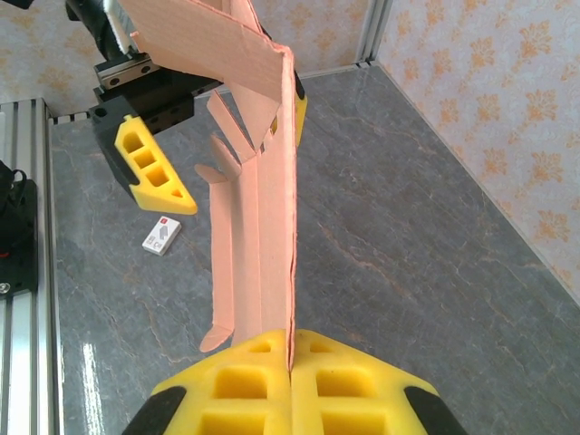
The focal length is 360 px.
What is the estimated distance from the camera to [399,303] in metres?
0.509

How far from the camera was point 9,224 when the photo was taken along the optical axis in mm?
476

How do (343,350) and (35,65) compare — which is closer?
(343,350)

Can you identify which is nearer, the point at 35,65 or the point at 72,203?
the point at 72,203

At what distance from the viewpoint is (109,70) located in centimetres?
20.6

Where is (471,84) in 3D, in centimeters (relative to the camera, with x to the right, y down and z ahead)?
(32.3, -23.6, 63.8)

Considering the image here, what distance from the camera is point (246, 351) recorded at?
0.078 m

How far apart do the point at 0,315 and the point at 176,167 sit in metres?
0.321

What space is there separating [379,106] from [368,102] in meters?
0.024

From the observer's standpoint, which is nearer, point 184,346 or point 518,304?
point 184,346

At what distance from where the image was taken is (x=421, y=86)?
0.757 metres

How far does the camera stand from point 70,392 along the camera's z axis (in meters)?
0.414

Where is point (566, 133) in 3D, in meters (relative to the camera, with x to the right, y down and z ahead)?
(0.396, -0.117, 0.508)

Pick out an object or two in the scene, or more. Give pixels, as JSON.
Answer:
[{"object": "sheet", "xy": [263, 227]}]

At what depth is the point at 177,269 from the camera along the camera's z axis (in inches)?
20.13

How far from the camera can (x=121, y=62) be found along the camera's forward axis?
0.211m

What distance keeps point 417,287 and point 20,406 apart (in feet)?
1.718

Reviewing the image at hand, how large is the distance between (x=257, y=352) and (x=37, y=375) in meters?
0.486
